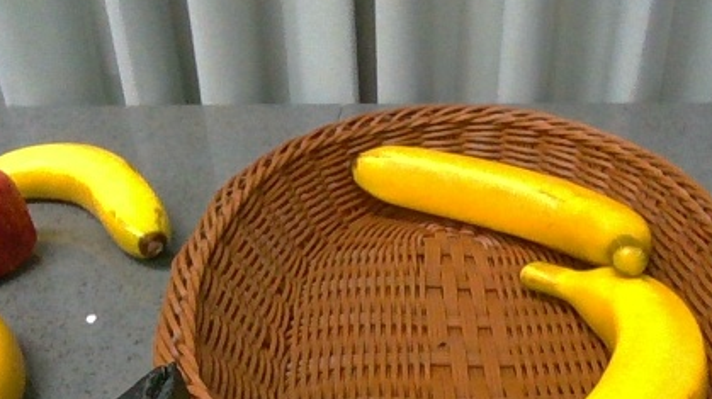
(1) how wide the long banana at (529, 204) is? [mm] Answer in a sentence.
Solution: Edge to edge, the long banana at (529, 204) spans 39 millimeters.
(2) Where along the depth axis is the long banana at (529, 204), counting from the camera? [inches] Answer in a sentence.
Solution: From the lens, the long banana at (529, 204) is about 14.9 inches away.
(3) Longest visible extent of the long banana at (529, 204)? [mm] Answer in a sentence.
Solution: A ruler laid along the long banana at (529, 204) would read about 175 millimeters.
